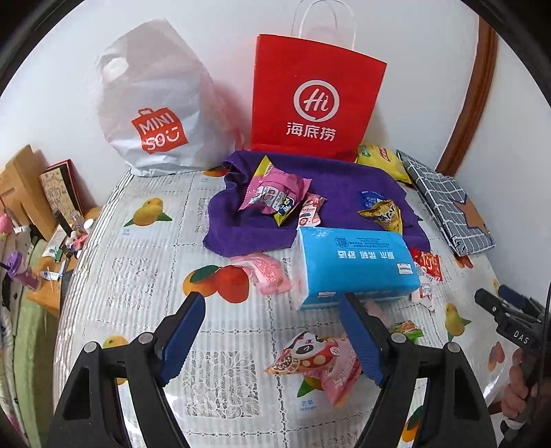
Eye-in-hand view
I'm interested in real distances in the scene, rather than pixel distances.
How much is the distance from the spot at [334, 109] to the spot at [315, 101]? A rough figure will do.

roughly 39 mm

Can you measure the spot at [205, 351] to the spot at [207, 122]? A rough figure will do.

Roughly 339 mm in a straight line.

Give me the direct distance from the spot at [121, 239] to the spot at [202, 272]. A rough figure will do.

I get 153 mm.

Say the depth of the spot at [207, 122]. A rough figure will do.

Approximately 307 mm.

